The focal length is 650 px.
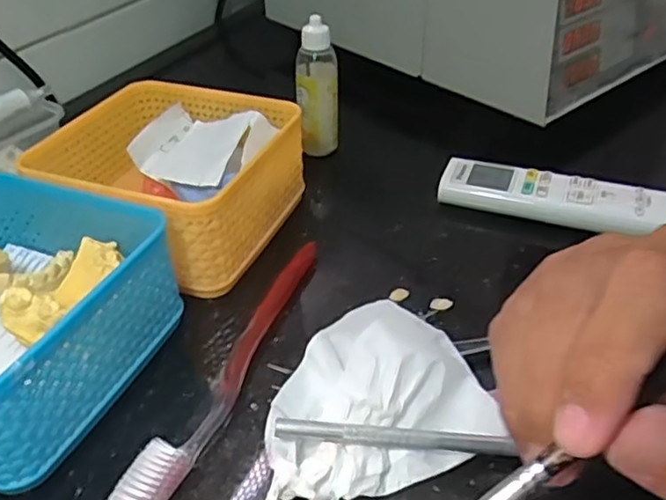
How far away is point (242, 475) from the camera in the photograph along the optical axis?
273mm

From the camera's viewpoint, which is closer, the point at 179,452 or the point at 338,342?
the point at 179,452

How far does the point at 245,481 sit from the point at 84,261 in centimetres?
14.4

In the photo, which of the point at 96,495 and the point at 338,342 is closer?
the point at 96,495

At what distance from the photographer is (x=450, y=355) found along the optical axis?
31.4 cm

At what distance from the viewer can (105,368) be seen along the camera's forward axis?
0.959ft

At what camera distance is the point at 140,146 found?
0.418m

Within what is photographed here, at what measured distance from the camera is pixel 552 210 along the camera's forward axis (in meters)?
0.440

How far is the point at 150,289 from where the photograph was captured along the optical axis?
0.311 m

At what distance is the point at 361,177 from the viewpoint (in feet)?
2.223

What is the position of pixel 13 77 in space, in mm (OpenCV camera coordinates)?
(-265, -143, 538)

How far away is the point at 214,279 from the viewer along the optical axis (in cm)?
35.4

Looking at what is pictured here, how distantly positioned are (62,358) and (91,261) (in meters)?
0.079

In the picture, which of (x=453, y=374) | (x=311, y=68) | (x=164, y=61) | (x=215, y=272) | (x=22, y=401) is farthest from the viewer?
(x=164, y=61)

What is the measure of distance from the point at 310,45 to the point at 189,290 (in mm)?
221

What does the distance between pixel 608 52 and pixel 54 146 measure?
441mm

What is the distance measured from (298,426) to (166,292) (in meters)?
0.104

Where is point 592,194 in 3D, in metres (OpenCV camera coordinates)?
(0.177, -0.038, 0.441)

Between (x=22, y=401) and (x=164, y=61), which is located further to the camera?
(x=164, y=61)

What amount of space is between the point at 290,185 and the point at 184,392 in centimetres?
15.8

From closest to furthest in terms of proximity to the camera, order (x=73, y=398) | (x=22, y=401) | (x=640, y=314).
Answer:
(x=640, y=314), (x=22, y=401), (x=73, y=398)

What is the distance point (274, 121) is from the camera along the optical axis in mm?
424

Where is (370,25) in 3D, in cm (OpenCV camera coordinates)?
(3.6, -21.2, 61.1)
